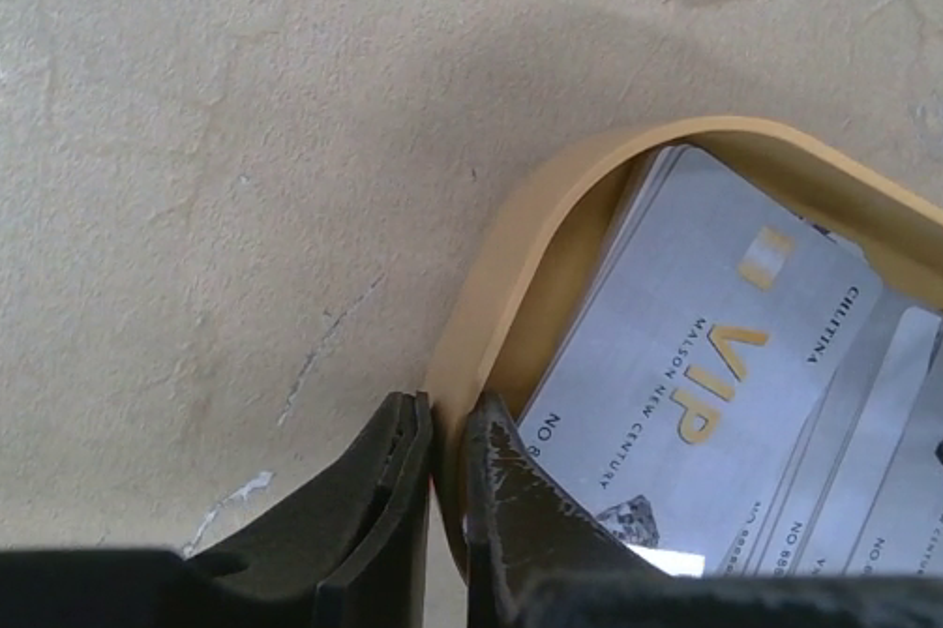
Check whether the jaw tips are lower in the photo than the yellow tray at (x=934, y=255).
Yes.

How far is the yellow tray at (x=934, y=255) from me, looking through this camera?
Approx. 17.6 cm.

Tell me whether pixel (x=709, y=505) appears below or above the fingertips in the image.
Below.

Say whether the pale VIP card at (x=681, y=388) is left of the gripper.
No.

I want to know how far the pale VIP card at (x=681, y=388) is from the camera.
Approx. 16.1 cm.

